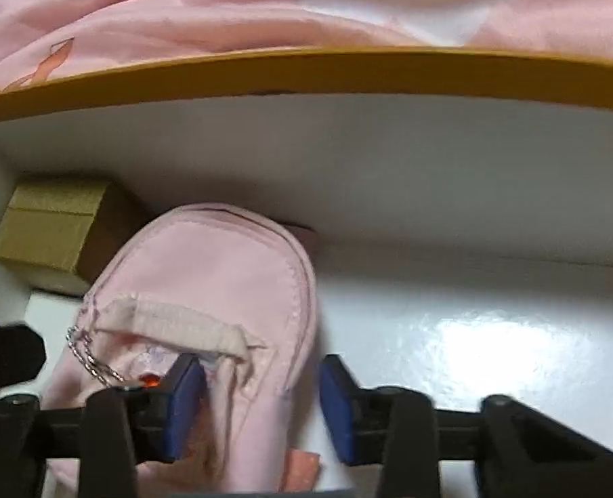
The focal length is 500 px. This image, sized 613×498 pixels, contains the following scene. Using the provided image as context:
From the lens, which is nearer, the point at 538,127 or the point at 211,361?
the point at 538,127

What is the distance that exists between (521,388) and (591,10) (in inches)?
8.20

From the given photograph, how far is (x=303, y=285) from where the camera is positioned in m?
0.16

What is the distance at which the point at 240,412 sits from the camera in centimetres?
14.3

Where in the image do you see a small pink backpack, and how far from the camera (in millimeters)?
[200,291], 166 millimeters

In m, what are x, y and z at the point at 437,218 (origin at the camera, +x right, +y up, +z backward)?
(0.049, 0.011, -0.185)

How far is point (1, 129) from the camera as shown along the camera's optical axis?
183 mm

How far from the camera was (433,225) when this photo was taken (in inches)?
7.53

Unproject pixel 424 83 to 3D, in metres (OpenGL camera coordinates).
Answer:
(0.031, 0.043, -0.124)

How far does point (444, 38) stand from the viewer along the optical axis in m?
0.28

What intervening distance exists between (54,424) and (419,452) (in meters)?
0.07

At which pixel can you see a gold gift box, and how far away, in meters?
(52, 230), 0.198 meters

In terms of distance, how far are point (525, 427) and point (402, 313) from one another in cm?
12.4

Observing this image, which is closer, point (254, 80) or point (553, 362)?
point (254, 80)

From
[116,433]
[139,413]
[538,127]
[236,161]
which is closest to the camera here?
[116,433]

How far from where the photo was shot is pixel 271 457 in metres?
0.14

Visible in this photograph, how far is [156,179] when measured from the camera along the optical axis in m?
0.20

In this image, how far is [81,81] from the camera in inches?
5.92

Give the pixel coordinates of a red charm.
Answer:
[151,381]
